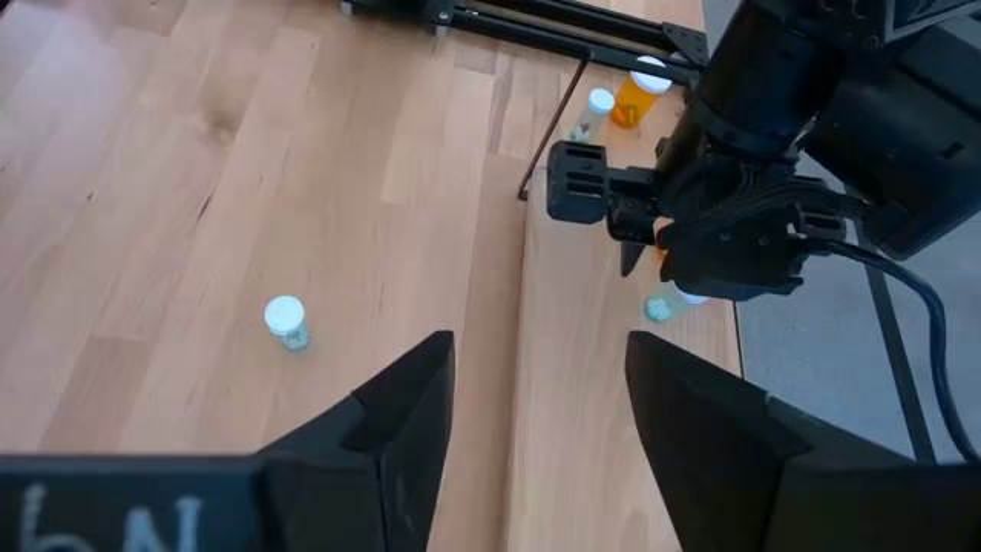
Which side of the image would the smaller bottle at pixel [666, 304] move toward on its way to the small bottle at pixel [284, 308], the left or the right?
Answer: left
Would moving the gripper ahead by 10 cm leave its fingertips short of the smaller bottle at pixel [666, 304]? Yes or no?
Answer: yes
